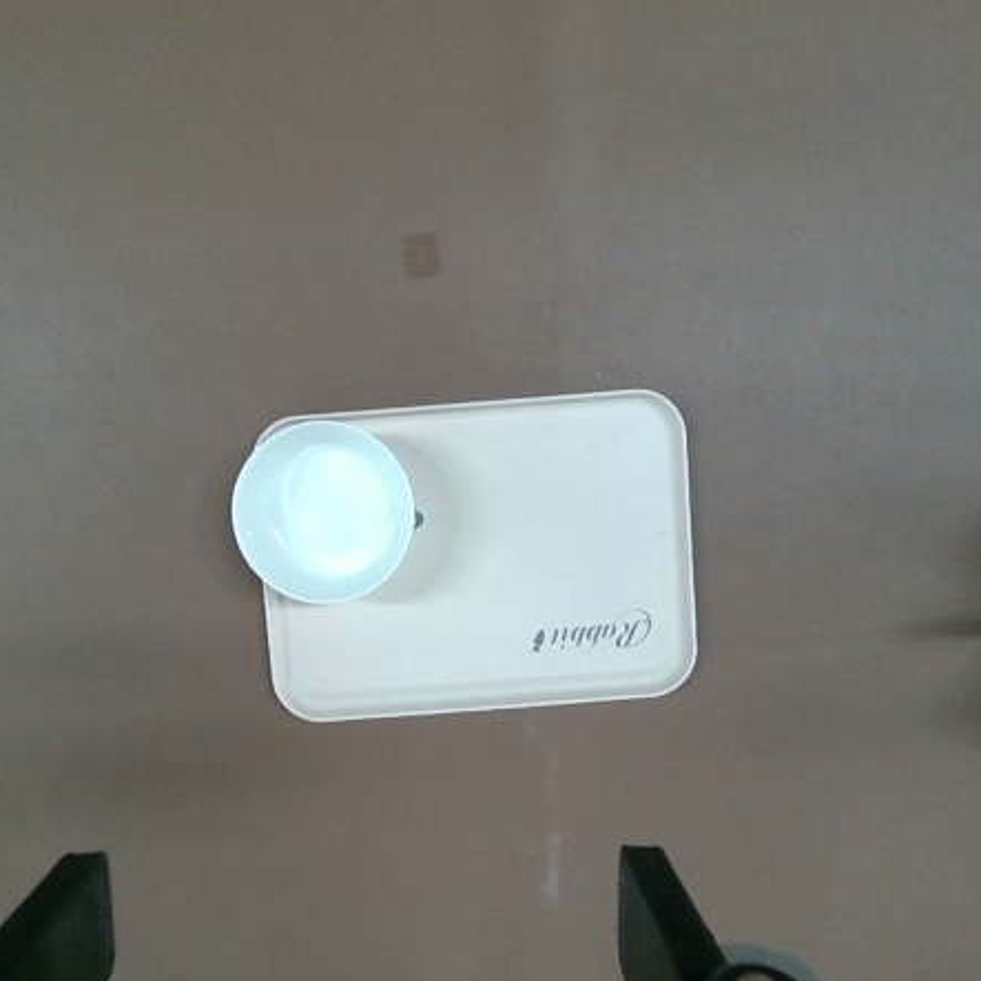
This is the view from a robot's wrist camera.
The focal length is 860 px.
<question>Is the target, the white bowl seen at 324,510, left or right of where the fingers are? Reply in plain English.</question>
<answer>The side of the gripper that the white bowl seen at 324,510 is on is the left.</answer>
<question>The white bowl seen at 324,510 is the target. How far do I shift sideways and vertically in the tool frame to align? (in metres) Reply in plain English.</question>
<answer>To center the white bowl seen at 324,510 on the tool axis, the gripper moves 0.059 metres left and 0.045 metres up.</answer>
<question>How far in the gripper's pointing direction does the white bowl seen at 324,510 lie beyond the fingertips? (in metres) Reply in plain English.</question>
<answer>In the gripper's forward direction, the gap from the tips to the white bowl seen at 324,510 measures 0.434 metres.</answer>
